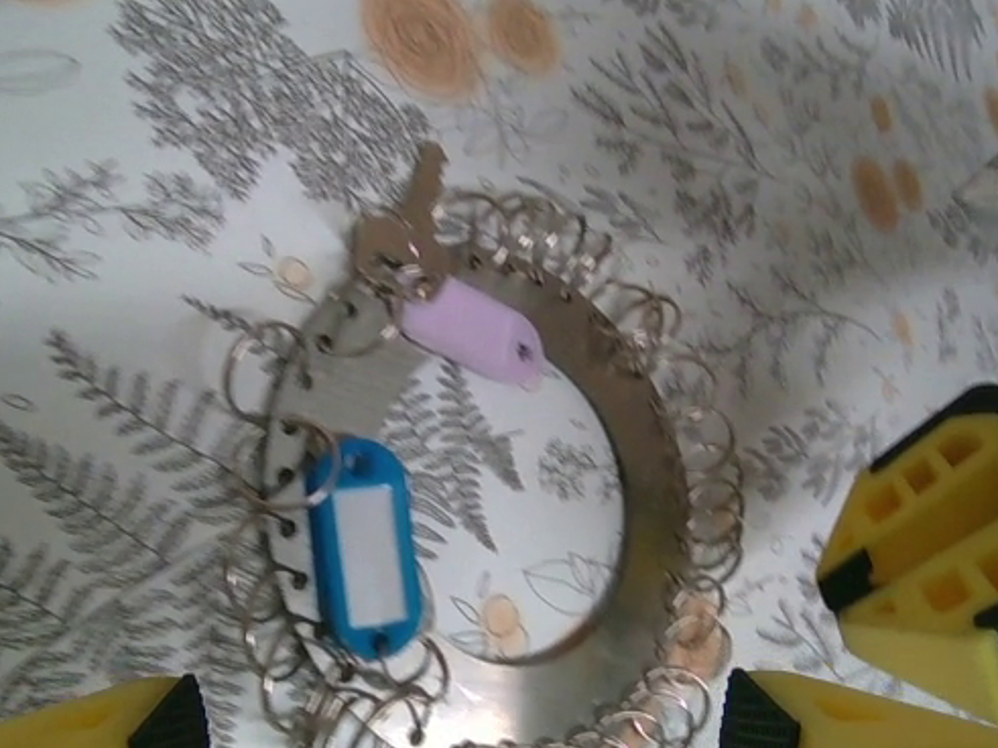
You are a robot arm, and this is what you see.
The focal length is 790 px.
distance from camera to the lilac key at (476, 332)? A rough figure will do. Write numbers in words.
eight inches
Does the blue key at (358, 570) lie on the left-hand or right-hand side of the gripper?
left
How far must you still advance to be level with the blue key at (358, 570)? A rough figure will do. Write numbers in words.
three inches
